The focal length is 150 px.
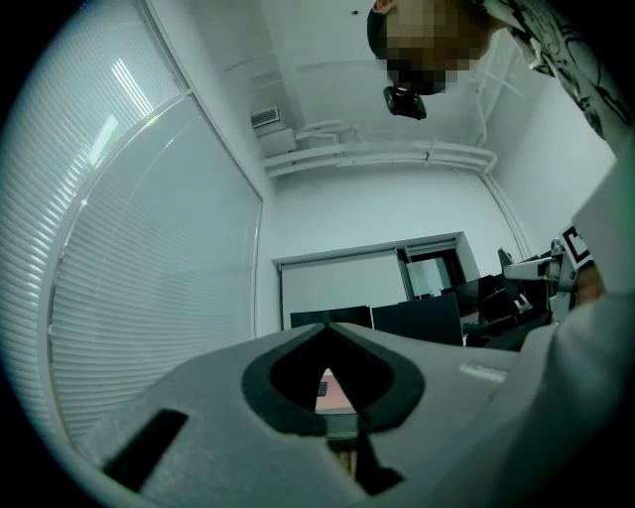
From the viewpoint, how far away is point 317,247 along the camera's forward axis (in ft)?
4.822

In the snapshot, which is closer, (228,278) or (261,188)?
(228,278)

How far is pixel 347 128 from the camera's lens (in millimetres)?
1419

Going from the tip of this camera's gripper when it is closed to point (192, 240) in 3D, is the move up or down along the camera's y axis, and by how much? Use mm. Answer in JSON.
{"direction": "up", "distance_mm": 117}

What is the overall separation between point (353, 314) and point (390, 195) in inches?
53.94

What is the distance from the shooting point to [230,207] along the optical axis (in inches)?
38.62

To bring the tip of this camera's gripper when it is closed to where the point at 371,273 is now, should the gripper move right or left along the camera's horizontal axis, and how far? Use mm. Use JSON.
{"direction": "right", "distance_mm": 504}

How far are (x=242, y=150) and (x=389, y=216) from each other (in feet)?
5.157

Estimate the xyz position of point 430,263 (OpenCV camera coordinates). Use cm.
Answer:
(139.2, 13.6, 165.2)

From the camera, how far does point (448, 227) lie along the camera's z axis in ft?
4.371

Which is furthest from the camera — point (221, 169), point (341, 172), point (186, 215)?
point (341, 172)

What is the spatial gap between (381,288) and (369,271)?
203mm

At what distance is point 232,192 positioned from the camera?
1.012 metres

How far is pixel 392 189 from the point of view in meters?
1.633

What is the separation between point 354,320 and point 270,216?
1355 millimetres

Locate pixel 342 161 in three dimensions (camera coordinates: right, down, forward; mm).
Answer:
(258, -1048, 1548)

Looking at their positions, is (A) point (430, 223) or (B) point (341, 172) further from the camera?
(B) point (341, 172)

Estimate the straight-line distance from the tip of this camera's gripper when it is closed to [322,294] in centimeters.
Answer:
137.5

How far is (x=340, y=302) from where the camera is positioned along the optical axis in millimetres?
1385

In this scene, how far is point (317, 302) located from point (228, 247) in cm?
93.2

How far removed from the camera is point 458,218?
4.427 ft

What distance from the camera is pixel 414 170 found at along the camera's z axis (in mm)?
1722

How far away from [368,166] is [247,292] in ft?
6.851

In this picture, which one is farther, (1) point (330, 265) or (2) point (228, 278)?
(1) point (330, 265)

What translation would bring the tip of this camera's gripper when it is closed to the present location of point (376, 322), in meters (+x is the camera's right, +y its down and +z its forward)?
(0.367, 0.415, 0.801)

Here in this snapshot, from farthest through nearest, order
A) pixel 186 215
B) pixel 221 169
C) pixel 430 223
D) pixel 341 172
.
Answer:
pixel 341 172 > pixel 430 223 > pixel 221 169 > pixel 186 215

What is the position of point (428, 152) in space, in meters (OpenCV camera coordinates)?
(1.334, -1.245, 1.408)
